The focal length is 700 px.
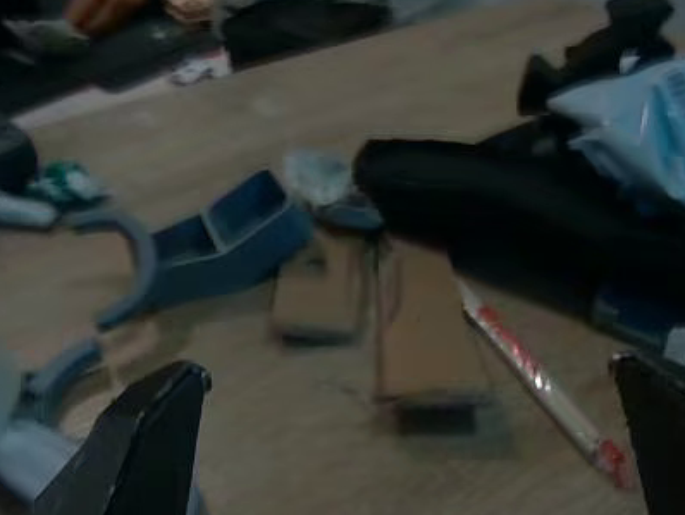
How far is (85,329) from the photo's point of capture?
35.1 centimetres

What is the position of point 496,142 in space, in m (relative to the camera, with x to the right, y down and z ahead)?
(0.092, -0.067, 0.420)

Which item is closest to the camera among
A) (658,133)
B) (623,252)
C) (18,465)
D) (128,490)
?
(128,490)

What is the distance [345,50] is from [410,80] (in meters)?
0.093

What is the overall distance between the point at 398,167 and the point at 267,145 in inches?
5.86

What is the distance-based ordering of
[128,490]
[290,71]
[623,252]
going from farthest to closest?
[290,71]
[623,252]
[128,490]

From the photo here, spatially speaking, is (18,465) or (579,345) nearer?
(18,465)

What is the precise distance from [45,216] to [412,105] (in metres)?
0.276

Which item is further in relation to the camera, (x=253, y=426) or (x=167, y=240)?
(x=167, y=240)

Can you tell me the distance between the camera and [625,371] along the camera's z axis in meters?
0.105

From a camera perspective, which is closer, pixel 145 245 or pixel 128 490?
pixel 128 490

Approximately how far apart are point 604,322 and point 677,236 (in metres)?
0.050

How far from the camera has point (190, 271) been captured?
1.156ft

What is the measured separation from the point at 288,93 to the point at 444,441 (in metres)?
0.366

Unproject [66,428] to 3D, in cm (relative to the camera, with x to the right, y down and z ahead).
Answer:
(-11.7, 7.3, 30.0)

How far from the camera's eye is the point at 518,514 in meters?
0.256

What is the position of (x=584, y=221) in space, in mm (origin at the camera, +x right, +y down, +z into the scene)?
(113, -16, 331)

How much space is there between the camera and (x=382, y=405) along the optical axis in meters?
0.302

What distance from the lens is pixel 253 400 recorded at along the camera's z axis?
12.08 inches

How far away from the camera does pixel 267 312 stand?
13.97 inches

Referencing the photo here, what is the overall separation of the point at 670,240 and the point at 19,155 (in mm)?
374

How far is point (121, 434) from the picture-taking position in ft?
0.268

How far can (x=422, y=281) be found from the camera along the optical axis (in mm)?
351
